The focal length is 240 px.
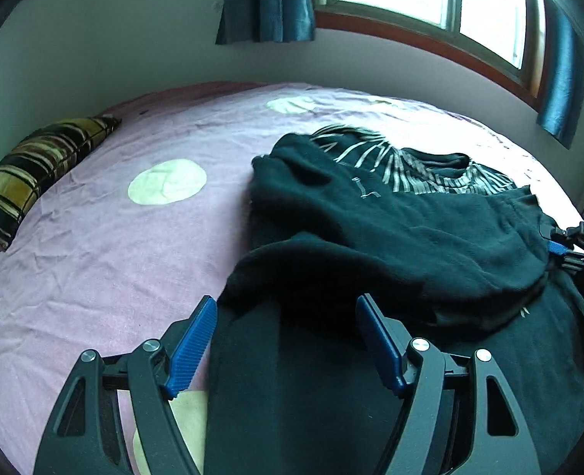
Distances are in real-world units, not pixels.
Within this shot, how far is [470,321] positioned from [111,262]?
27.9 centimetres

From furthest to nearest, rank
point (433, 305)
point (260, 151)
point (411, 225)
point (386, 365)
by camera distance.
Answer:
point (260, 151) → point (411, 225) → point (433, 305) → point (386, 365)

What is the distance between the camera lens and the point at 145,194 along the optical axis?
226 mm

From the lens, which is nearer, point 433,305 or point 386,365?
point 386,365

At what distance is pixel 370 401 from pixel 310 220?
0.111 metres

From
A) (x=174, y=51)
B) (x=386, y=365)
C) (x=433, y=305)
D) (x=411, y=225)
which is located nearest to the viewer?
(x=386, y=365)

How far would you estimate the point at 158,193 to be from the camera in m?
0.227

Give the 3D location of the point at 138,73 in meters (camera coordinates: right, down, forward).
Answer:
(-0.523, -0.567, 0.546)

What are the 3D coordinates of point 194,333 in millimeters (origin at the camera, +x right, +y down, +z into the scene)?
(-38, 38, 83)

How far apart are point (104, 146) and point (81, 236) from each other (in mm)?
275

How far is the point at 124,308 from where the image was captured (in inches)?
5.24

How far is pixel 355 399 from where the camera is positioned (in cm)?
9.8

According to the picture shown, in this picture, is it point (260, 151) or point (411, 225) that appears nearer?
point (411, 225)

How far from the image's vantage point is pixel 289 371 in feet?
0.358

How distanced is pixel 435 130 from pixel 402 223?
42.2cm

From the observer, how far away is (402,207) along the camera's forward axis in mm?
189

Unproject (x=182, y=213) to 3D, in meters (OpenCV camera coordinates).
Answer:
(-0.103, -0.023, 0.208)

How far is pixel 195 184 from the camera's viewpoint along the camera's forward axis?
241 millimetres

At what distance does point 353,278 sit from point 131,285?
156mm

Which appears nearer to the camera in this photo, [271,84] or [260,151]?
[260,151]

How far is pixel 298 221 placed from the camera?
0.152m

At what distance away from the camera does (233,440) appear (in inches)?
3.14

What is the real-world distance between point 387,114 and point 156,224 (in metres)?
0.485
